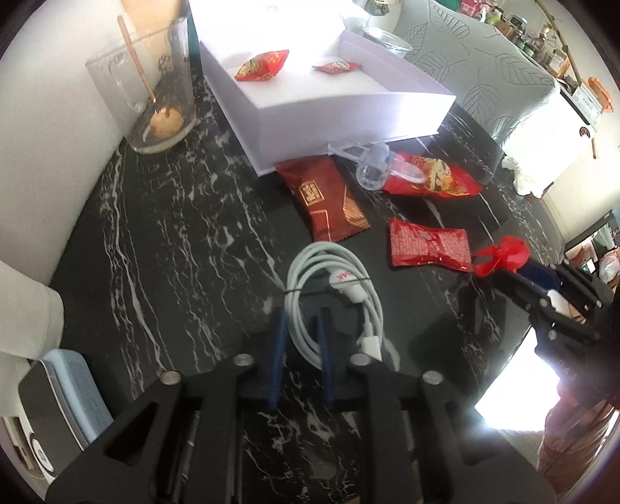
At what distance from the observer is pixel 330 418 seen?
0.109m

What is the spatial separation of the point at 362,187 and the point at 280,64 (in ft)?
0.583

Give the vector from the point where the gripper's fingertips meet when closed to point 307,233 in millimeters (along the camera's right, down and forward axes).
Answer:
(4, -45, 25)

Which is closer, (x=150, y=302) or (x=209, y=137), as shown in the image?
(x=150, y=302)

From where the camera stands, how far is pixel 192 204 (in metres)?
0.156

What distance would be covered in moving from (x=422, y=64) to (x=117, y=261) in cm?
67.2

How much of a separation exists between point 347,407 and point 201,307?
10.0cm

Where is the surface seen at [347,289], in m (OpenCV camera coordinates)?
(0.027, 0.023, 0.136)

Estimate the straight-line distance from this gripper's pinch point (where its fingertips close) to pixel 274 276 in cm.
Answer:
2.7

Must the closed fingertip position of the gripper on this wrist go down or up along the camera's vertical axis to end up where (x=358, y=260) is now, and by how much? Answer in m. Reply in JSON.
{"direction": "up", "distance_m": 0.028}

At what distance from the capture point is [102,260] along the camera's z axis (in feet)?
0.429

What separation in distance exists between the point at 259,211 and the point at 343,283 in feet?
0.242

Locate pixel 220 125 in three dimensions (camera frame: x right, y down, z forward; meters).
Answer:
(-0.078, -0.118, 0.195)

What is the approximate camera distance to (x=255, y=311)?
0.131 m

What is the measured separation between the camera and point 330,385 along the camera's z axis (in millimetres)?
67

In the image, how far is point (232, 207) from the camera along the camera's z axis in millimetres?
158

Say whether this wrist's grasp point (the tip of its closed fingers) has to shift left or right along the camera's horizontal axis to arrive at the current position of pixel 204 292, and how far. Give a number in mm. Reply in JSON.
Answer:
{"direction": "left", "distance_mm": 58}

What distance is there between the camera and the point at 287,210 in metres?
0.161

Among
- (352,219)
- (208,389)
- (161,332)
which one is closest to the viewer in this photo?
(208,389)

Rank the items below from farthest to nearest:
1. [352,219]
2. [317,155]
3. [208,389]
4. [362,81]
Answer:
[362,81] → [317,155] → [352,219] → [208,389]

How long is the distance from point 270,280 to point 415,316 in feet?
0.314

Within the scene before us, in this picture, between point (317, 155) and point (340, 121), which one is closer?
point (340, 121)

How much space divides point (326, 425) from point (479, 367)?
0.121 metres

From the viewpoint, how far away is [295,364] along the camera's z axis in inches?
4.76

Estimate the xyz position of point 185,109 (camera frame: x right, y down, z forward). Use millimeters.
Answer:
(-102, -122, 163)

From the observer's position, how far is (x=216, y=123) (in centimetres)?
19.6

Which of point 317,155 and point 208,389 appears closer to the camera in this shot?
point 208,389
